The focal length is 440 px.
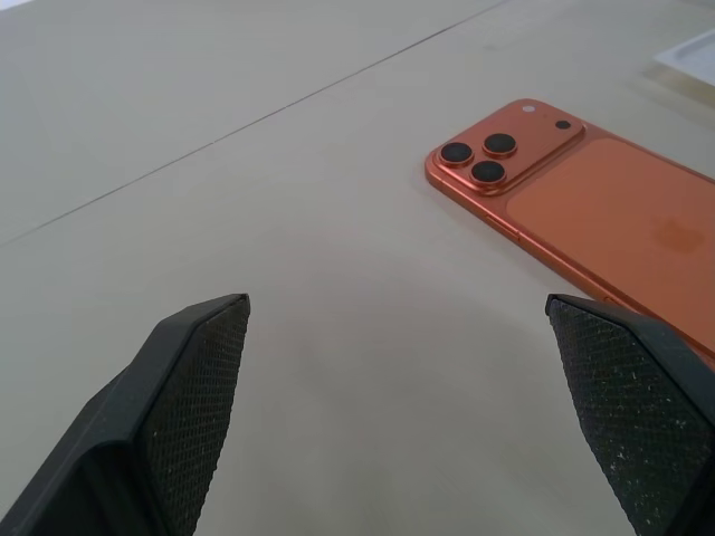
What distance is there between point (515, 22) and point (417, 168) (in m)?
0.160

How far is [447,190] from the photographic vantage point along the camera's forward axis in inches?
7.90

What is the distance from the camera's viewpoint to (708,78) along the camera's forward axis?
22.1 cm

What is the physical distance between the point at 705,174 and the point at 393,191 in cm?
13.6

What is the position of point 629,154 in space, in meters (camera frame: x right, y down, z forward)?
(0.120, -0.052, 0.192)

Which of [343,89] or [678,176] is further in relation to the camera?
[343,89]

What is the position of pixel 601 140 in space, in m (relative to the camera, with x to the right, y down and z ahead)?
(0.112, -0.060, 0.200)

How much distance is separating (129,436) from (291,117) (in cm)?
23.3

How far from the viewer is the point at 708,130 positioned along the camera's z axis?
0.205m

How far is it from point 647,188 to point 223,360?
181mm

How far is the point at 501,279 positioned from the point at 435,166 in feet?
0.216

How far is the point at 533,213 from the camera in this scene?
0.180 metres

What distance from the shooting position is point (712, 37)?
246mm

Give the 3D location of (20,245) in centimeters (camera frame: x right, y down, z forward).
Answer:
(-17.3, -1.3, 22.2)

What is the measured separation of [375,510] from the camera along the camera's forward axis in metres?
0.089

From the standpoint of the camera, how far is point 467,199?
7.58 inches

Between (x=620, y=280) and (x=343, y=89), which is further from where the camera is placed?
(x=343, y=89)

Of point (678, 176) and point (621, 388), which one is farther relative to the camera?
point (678, 176)

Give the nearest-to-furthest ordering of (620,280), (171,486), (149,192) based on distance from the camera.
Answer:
(171,486), (620,280), (149,192)

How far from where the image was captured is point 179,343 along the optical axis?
2.72 inches

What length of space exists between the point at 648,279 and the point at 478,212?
0.069 meters

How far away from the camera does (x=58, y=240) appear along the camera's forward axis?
0.720 ft

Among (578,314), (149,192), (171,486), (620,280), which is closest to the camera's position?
(171,486)
